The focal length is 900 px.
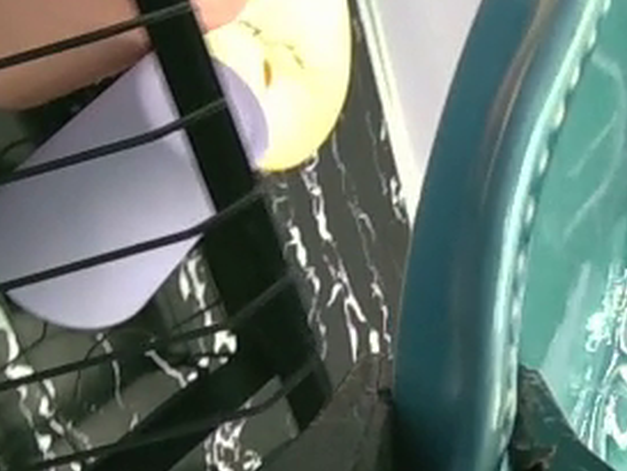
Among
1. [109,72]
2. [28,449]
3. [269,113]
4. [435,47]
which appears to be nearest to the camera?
[109,72]

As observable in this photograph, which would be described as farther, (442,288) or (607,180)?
(607,180)

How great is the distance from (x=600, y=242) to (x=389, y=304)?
542mm

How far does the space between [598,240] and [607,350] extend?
39 millimetres

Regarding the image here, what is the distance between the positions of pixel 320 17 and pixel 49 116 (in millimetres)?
235

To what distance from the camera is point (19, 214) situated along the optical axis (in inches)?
16.36

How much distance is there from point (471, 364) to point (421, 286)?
0.013 metres

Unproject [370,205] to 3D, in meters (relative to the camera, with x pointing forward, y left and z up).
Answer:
(0.729, -0.048, 0.024)

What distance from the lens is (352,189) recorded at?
71.0 centimetres

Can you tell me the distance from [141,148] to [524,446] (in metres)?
0.278

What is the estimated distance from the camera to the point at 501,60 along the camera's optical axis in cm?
10.8

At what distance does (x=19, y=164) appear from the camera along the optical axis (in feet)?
1.559

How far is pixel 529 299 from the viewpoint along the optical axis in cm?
16.5

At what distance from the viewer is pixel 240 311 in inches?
8.90

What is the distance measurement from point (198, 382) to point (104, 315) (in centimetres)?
11.6

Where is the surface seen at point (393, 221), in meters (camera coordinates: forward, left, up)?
(0.753, -0.068, 0.011)

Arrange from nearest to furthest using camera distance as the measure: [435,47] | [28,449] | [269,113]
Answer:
1. [28,449]
2. [269,113]
3. [435,47]

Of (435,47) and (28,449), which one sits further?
(435,47)

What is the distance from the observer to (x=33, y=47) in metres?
0.386

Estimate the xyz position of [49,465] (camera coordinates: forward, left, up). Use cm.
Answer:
(46.4, 12.8, -11.3)

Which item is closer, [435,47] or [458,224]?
[458,224]

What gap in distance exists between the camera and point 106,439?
1.648 ft

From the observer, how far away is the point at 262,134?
1.277 feet
